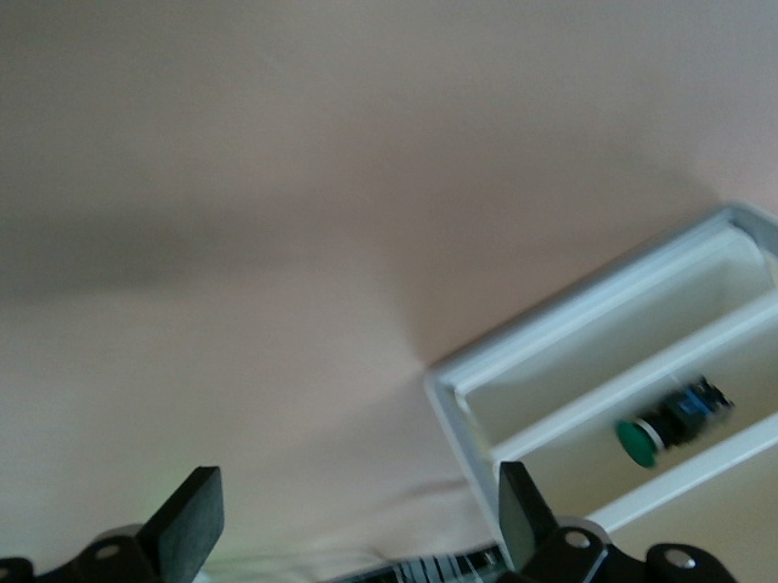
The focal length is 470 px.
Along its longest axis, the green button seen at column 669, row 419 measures 8.3 cm.
